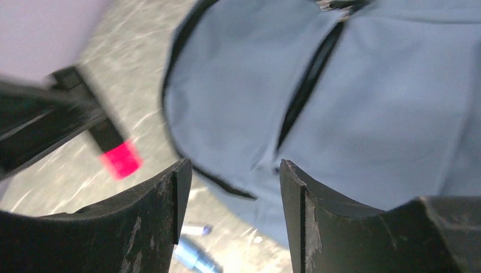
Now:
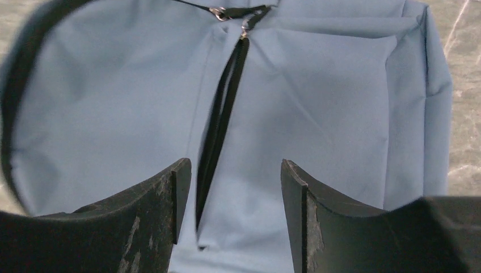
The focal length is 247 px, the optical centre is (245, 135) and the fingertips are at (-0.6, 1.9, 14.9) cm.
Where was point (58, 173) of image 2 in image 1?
[190, 104]
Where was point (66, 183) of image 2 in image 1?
[193, 112]
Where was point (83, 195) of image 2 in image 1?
[201, 123]
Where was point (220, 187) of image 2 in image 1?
[299, 132]
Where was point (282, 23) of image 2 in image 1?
[383, 12]
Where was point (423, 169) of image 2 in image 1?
out of view
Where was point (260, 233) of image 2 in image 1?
[322, 169]
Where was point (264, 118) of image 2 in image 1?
[347, 86]
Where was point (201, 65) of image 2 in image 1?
[304, 41]
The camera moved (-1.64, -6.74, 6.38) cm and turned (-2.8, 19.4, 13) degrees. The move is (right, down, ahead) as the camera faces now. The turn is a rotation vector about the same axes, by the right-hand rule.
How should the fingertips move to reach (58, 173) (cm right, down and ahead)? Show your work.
In image 1: (190, 104)
Lens distortion: small
With the camera's turn undone = (190, 104) rotated by (2.8, -19.4, -13) degrees = (82, 112)
Parallax in y = 112 - 173 = -61 px
Pixels from centre = 112 - 135 = -23 px
Depth = (focal length · move down - pixels from centre · move ahead) / parallax = (247 · (-6.74) - (-23) · 6.38) / (-61) = (-1664.78 - (-146.74)) / (-61) = -1518.04 / (-61) = 24.9 cm
Right of the camera ≈ -19.1 cm
Down from the camera ≈ 3.9 cm
From the fingertips = (right, down, depth) - fingertips = (-19.1, 3.9, 24.9) - (-0.6, 1.9, 14.9) = (-18.5, 2.0, 10.0) cm
Between the fingers? no
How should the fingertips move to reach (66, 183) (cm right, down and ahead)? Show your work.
In image 1: (193, 112)
Lens distortion: small
With the camera's turn undone = (193, 112) rotated by (2.8, -19.4, -13) degrees = (89, 120)
Parallax in y = 120 - 183 = -63 px
Pixels from centre = 120 - 135 = -15 px
Depth = (focal length · move down - pixels from centre · move ahead) / parallax = (247 · (-6.74) - (-15) · 6.38) / (-63) = (-1664.78 - (-95.7)) / (-63) = -1569.08 / (-63) = 24.9 cm
Right of the camera ≈ -18.3 cm
Down from the camera ≈ 4.9 cm
From the fingertips = (right, down, depth) - fingertips = (-18.3, 4.9, 24.9) - (-0.6, 1.9, 14.9) = (-17.7, 3.0, 10.0) cm
Between the fingers? no
